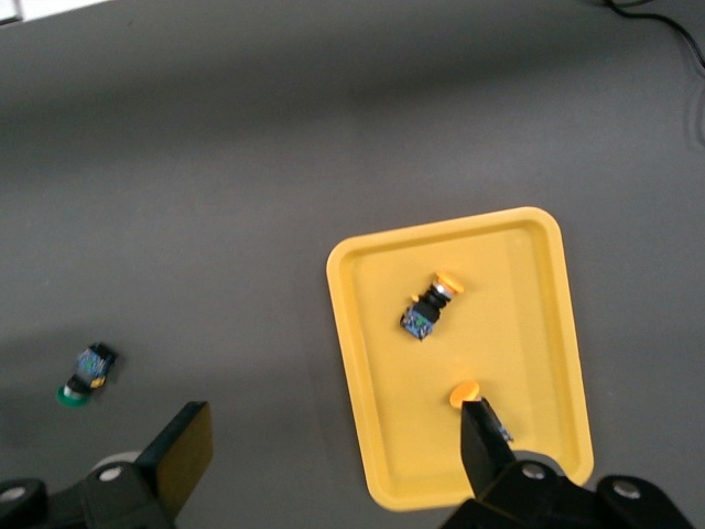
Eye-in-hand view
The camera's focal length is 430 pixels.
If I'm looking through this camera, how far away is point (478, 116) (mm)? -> 496 millimeters or so.
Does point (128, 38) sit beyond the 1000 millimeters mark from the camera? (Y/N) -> N
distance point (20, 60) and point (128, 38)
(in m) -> Just about 0.150 meters.
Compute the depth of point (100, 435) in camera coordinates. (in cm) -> It's about 58.3 centimeters away.
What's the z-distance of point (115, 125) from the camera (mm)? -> Roughly 543 millimeters from the viewpoint.
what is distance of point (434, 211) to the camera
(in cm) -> Roughly 51.0 centimeters.
